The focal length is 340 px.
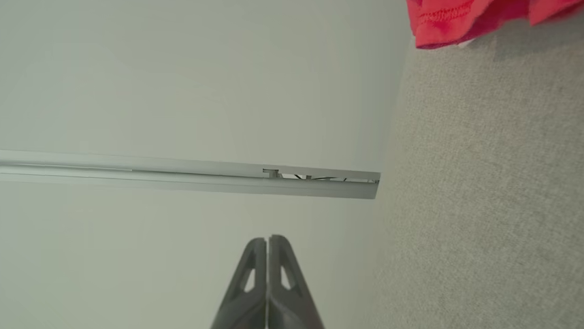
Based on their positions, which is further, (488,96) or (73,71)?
(73,71)

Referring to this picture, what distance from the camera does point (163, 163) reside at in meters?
0.718

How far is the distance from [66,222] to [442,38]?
2.757 feet

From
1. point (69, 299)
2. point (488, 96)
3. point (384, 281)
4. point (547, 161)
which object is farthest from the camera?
point (69, 299)

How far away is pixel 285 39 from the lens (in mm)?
675

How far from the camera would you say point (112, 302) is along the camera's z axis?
0.802m

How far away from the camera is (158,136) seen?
701 mm

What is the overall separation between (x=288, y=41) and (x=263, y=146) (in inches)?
8.10

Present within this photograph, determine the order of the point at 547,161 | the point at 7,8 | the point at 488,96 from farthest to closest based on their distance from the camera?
the point at 7,8, the point at 488,96, the point at 547,161

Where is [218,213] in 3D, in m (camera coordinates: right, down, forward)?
(-0.174, 0.113, 0.763)

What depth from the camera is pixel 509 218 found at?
19.0 cm

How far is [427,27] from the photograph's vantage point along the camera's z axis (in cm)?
21.1

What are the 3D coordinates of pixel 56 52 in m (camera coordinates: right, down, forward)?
(-0.456, -0.217, 0.639)

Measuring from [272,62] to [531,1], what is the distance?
570mm

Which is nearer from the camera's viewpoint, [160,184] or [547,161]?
[547,161]

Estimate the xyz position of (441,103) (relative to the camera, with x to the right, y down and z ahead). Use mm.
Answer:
(117, -47, 285)

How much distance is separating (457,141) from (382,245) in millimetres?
154

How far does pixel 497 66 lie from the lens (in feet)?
0.727

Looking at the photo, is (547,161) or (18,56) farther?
(18,56)

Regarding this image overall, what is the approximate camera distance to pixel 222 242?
30.79 inches

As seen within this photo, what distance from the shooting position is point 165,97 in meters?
0.682

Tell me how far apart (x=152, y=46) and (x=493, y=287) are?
0.668 metres

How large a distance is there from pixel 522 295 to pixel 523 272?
0.012 metres
